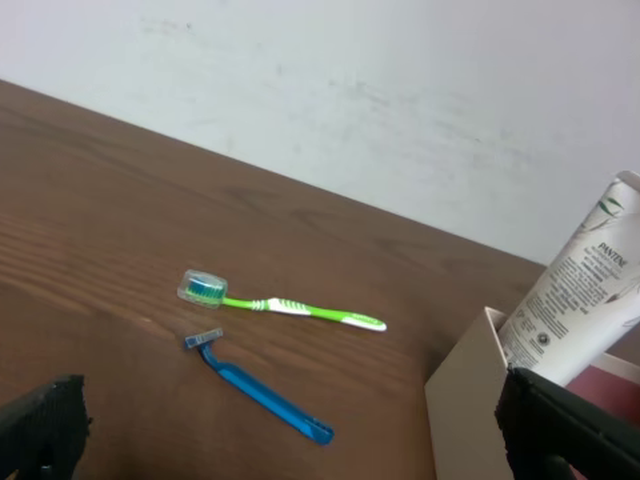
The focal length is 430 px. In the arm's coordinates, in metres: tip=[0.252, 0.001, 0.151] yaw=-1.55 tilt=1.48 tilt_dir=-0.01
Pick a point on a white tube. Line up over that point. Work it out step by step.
White tube: at (635, 251)
Spot straight below the gripper: below the image
Offset right in the image ≈ 0.194 m
Offset up in the image ≈ 0.130 m
Image right, in the arm's axes = (cos(yaw), sin(yaw)) = (cos(-1.55), sin(-1.55)) = (0.021, -1.000)
Image up, in the arm's axes = (-sin(yaw), cos(yaw)) = (1.000, 0.021)
Move = offset right × image right + offset up × image up = 0.194 × (0.021, -1.000) + 0.130 × (1.000, 0.021) = (0.134, -0.191) m
Goal = tip + move = (0.252, 0.001) + (0.134, -0.191) = (0.386, -0.190) m
Length of the move = √(0.134² + (-0.191)²) = 0.233 m
Lined up before the move (within 0.02 m)? 0.233 ≥ 0.02, so no
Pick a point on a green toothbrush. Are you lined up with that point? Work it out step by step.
Green toothbrush: at (203, 288)
Spot straight below the gripper: below the image
Offset right in the image ≈ -0.013 m
Offset up in the image ≈ 0.209 m
Image right, in the arm's axes = (cos(yaw), sin(yaw)) = (cos(-1.55), sin(-1.55)) = (0.021, -1.000)
Image up, in the arm's axes = (-sin(yaw), cos(yaw)) = (1.000, 0.021)
Move = offset right × image right + offset up × image up = -0.013 × (0.021, -1.000) + 0.209 × (1.000, 0.021) = (0.209, 0.017) m
Goal = tip + move = (0.252, 0.001) + (0.209, 0.017) = (0.461, 0.018) m
Length of the move = √(0.209² + 0.017²) = 0.210 m
Lined up (within 0.02 m)? 0.210 ≥ 0.02, so no
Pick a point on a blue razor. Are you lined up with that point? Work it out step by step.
Blue razor: at (306, 424)
Spot straight below the gripper: below the image
Offset right in the image ≈ 0.074 m
Offset up in the image ≈ 0.113 m
Image right, in the arm's axes = (cos(yaw), sin(yaw)) = (cos(-1.55), sin(-1.55)) = (0.021, -1.000)
Image up, in the arm's axes = (-sin(yaw), cos(yaw)) = (1.000, 0.021)
Move = offset right × image right + offset up × image up = 0.074 × (0.021, -1.000) + 0.113 × (1.000, 0.021) = (0.115, -0.072) m
Goal = tip + move = (0.252, 0.001) + (0.115, -0.072) = (0.367, -0.071) m
Length of the move = √(0.115² + (-0.072)²) = 0.136 m
Lined up (within 0.02 m)? 0.136 ≥ 0.02, so no
